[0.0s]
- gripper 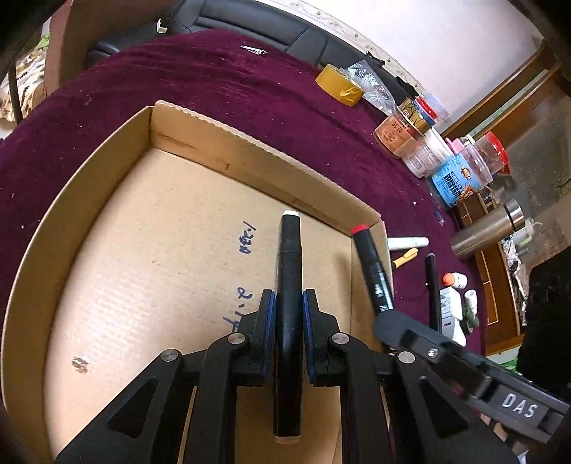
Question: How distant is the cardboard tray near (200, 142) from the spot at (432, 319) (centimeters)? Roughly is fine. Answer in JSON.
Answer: {"answer_cm": 30}

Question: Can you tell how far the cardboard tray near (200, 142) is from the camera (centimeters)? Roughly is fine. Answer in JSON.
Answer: {"answer_cm": 13}

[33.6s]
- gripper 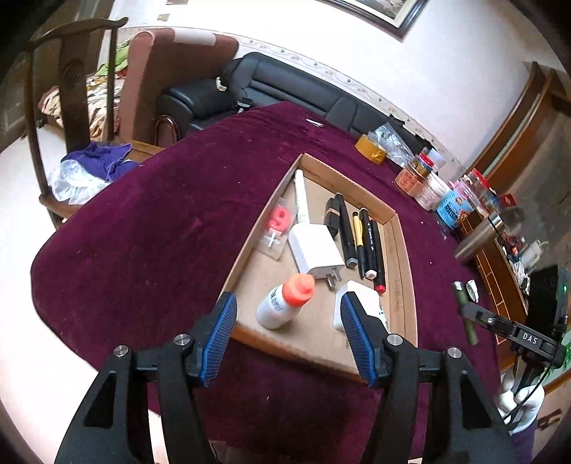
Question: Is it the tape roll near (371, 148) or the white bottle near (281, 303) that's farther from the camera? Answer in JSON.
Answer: {"answer": "tape roll"}

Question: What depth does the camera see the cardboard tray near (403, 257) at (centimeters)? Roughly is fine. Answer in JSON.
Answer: {"answer_cm": 29}

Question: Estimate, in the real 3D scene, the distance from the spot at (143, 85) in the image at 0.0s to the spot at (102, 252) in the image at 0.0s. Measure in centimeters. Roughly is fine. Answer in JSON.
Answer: {"answer_cm": 18}

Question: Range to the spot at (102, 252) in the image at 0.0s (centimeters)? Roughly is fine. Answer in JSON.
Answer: {"answer_cm": 9}

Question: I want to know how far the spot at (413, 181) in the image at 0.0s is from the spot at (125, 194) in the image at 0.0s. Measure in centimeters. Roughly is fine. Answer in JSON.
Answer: {"answer_cm": 47}

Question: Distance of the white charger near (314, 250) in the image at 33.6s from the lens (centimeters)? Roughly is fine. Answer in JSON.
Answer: {"answer_cm": 22}

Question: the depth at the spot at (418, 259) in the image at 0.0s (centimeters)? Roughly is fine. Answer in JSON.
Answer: {"answer_cm": 26}

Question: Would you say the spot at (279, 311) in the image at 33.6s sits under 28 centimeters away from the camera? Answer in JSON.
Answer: {"answer": true}

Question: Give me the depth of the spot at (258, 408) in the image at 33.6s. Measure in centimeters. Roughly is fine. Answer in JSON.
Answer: {"answer_cm": 13}

